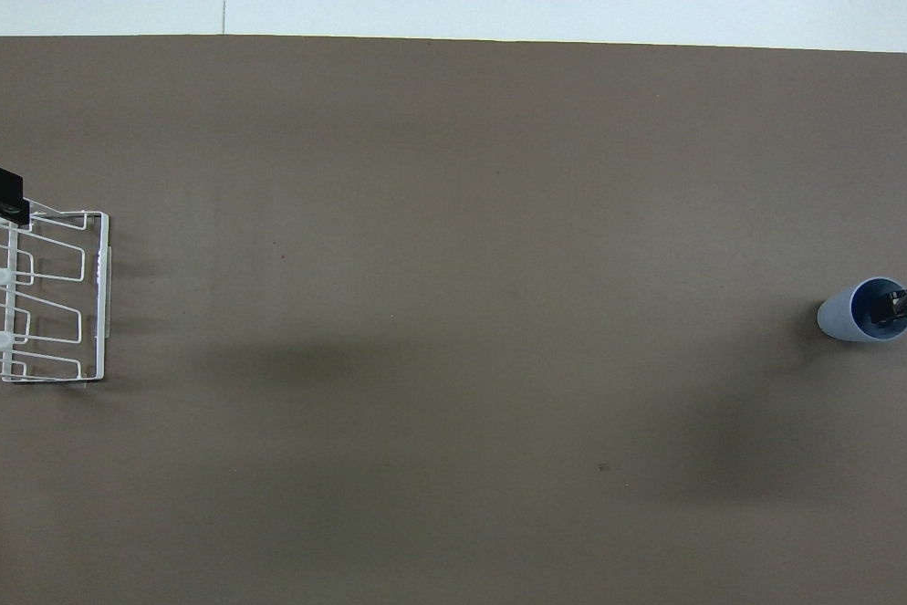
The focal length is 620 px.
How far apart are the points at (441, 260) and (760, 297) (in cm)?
44.2
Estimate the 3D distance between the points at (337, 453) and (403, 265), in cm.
27.2
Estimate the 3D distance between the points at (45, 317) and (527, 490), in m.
0.698
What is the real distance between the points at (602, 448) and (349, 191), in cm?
50.0
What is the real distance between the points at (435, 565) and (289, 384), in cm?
31.2
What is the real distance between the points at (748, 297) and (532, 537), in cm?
44.1
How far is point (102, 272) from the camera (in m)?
0.850
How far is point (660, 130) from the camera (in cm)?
87.9
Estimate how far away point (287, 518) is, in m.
0.829
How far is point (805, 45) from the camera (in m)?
0.886
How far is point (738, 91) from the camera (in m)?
0.883
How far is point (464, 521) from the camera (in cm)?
83.2
